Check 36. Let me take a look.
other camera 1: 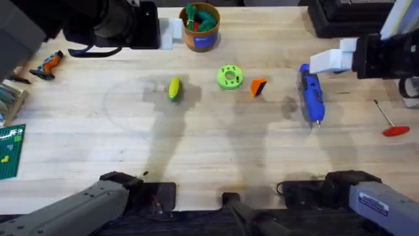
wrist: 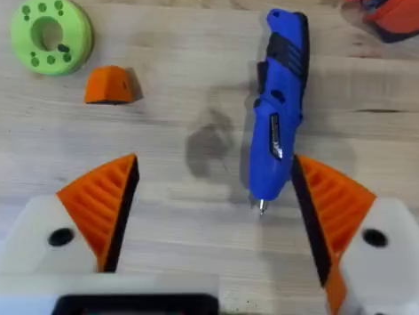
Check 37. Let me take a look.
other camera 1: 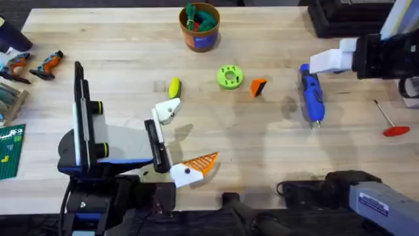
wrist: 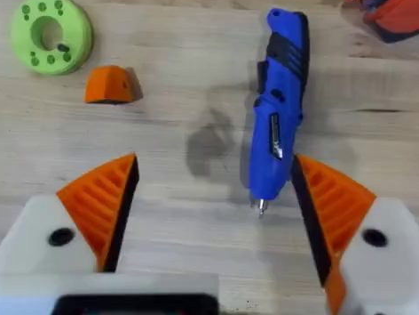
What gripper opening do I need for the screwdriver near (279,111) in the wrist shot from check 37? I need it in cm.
5.3
